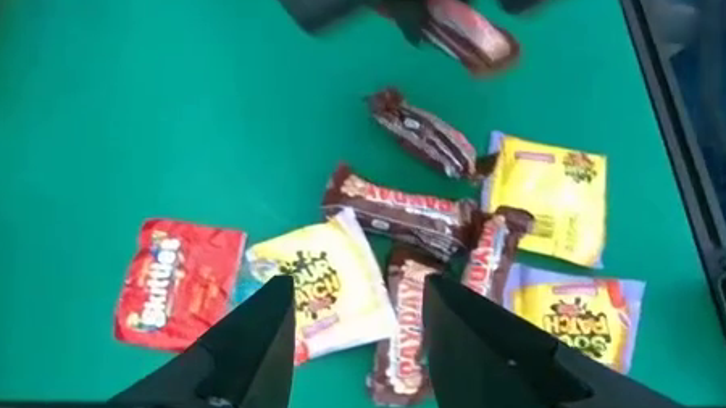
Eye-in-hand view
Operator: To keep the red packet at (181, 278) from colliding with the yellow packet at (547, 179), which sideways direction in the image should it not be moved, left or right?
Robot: right
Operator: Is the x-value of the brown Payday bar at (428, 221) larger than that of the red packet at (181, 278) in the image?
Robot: yes
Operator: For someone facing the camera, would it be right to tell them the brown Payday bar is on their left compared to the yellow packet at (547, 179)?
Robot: no
